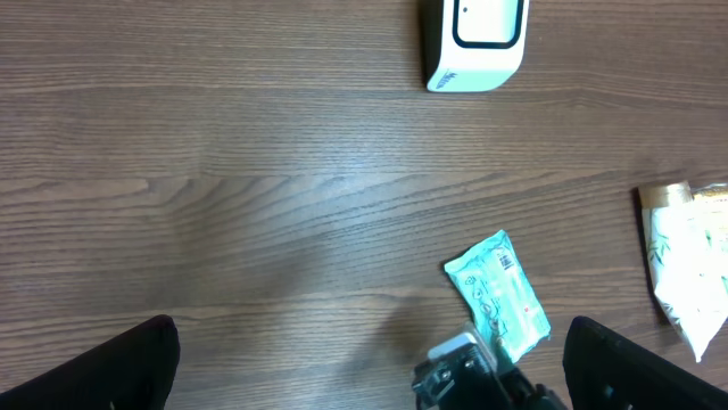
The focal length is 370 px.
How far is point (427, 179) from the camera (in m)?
0.407
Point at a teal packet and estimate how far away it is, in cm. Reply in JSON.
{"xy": [486, 273], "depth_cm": 40.8}
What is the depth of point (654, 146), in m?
0.475
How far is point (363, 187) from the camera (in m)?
0.391
